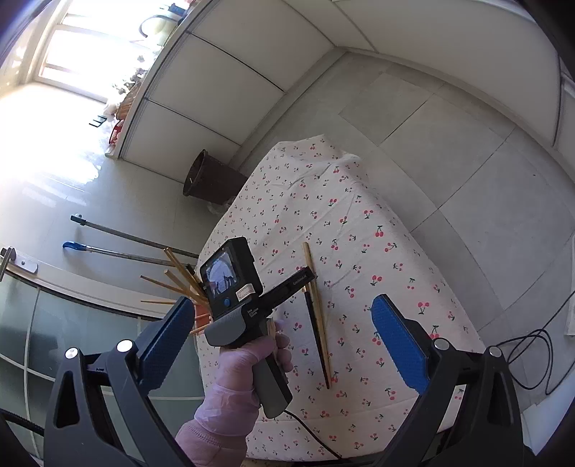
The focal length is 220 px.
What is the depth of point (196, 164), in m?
1.165
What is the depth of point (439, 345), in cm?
6.2
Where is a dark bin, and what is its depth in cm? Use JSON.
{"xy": [212, 179], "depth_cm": 103.5}
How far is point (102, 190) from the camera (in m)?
0.810
